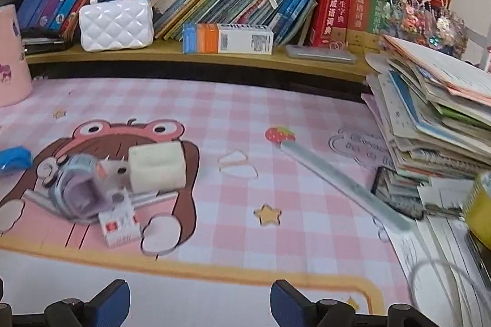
Q: For an observer way out past the white block at (156, 167) and the white quilted purse, facing the camera, which would be the foreground object, the white quilted purse or the white block at (156, 167)?
A: the white quilted purse
Q: If a hand at the photo's centre retreats from the white quilted purse, does it go right or left?
A: right
Q: If both were the same real size, which would look bigger in the photo: the white quilted purse or the white block at (156, 167)?
A: the white block
Q: Relative to the white quilted purse, is the camera's pointing error a rightward one?
A: yes
Q: Is the white block at (156, 167) closest to the right or left edge of the photo?
A: left
Q: If y counts upward from the bottom of the image, does min(y of the white quilted purse, y of the white block at (156, 167)) equal the y of the white quilted purse?
A: no
